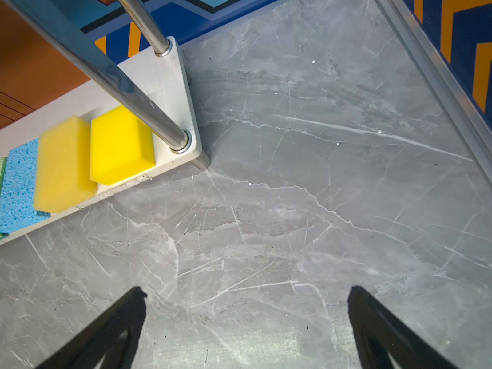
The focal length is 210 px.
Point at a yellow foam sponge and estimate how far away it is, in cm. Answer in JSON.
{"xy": [65, 186], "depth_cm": 25.2}
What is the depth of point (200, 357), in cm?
24.3
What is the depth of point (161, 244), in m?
0.297
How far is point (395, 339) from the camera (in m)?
0.065
